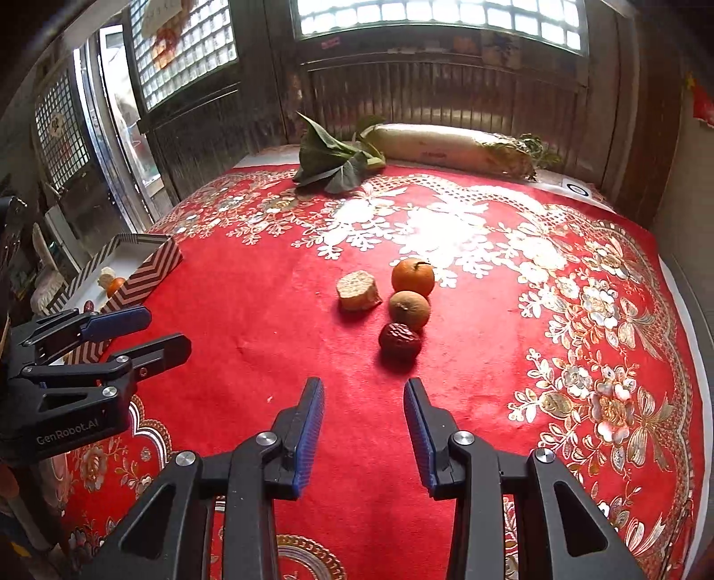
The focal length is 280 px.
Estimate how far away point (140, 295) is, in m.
0.24
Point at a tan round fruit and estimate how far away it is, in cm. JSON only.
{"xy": [410, 308], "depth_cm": 17.4}
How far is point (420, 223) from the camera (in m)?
0.27
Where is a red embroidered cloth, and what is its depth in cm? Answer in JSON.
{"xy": [556, 341], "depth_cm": 16.7}
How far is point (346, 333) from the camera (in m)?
0.19
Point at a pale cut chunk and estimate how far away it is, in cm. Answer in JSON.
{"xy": [358, 292], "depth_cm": 19.3}
